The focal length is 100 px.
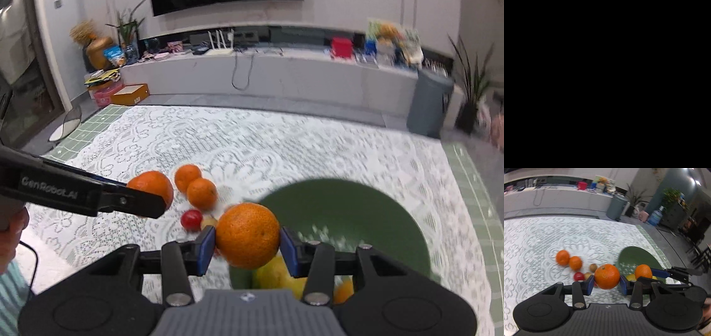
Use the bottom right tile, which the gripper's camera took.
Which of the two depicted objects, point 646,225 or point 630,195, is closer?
point 630,195

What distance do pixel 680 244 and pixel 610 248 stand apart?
3030 millimetres

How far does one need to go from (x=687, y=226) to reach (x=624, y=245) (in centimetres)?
513.8

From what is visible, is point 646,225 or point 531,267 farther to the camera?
point 646,225

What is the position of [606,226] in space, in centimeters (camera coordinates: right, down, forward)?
(-0.7, -15.5, 51.8)

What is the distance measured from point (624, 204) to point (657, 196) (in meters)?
1.329

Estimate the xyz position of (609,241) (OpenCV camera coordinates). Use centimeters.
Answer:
(0.9, -6.1, 44.1)

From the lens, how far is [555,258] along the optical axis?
0.923 ft

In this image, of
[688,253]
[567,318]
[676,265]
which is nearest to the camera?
[567,318]

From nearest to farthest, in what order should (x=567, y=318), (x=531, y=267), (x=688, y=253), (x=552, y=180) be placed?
(x=567, y=318) → (x=531, y=267) → (x=552, y=180) → (x=688, y=253)

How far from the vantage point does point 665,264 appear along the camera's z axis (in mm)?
499

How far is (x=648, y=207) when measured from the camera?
7.013 ft

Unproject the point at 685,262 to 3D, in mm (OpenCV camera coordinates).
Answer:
(1853, 195, 1740)

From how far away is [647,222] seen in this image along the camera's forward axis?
220.3 centimetres

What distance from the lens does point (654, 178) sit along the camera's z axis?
147.5 centimetres

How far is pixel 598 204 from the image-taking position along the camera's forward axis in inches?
57.25

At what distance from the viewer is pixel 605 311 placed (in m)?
0.051

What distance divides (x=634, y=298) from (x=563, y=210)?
59.36 inches

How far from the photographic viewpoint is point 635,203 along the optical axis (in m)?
1.728

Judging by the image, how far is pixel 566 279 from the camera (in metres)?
0.255

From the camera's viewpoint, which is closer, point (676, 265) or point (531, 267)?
point (531, 267)

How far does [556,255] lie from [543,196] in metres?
1.334

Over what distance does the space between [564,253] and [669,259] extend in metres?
1.672
